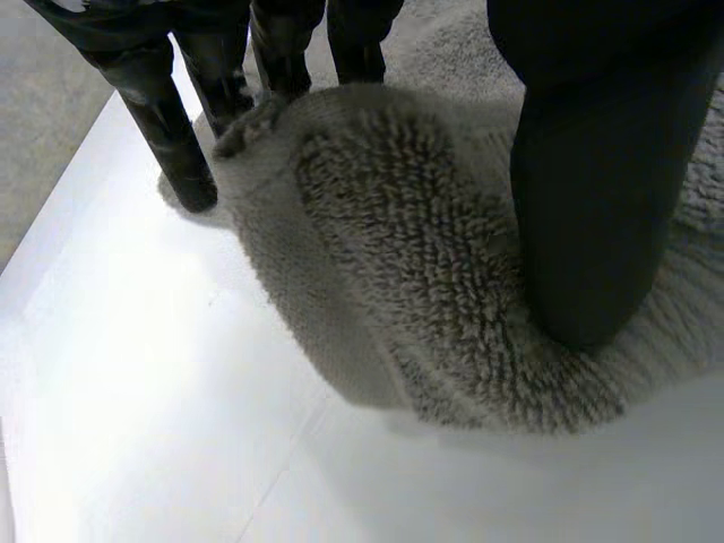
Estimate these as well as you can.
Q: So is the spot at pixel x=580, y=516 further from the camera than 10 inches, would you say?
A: no
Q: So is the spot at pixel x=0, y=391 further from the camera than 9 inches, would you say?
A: yes
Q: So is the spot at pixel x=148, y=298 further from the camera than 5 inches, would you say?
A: yes
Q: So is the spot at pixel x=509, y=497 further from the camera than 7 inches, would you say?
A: no
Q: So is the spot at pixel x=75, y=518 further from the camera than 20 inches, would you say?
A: no
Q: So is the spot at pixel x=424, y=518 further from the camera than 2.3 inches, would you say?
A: yes
